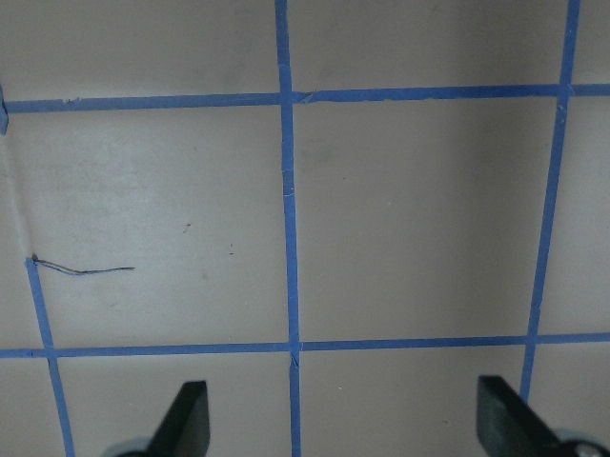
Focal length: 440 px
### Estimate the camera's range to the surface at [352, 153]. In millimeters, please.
394 millimeters.

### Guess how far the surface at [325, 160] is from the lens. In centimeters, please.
40 centimeters.

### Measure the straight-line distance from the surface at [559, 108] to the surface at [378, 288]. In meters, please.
0.23 meters.

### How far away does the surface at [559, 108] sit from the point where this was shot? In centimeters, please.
38 centimeters.

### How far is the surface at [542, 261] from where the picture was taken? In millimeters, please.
424 millimeters.

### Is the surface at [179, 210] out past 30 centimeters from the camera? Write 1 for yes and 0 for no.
1

